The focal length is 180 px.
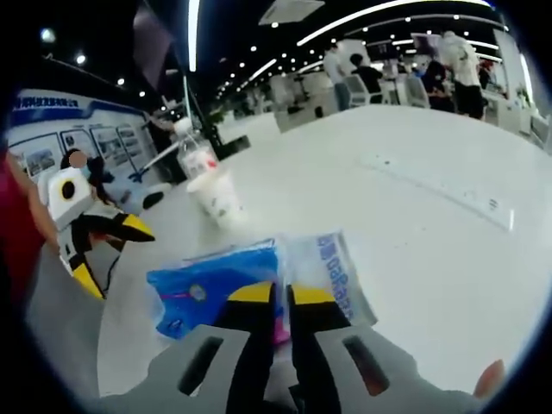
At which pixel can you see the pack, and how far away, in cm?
[212, 284], 13.0 cm

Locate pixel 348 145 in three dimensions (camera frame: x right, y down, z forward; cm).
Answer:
(16.0, -13.5, 38.9)

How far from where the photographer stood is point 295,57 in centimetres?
403.0

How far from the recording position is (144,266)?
0.25 metres

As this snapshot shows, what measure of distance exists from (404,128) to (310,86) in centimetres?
501.4

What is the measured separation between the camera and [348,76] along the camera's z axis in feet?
6.78

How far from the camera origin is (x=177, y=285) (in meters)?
0.13

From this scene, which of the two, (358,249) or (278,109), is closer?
(358,249)

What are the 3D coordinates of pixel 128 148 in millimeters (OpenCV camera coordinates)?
(-3072, -1115, 2668)

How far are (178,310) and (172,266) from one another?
0.12 m

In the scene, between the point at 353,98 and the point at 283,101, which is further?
the point at 283,101

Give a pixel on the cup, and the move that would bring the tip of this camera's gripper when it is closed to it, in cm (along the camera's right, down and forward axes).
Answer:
(216, 197), offset (-9.3, -6.4, 9.9)

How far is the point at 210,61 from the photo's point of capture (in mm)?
3452

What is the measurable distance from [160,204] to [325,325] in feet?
1.96

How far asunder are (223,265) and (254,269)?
0.082ft

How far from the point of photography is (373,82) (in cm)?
193.6

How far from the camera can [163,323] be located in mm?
120

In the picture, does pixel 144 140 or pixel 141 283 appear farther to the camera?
pixel 144 140

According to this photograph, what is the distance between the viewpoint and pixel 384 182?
0.23 metres
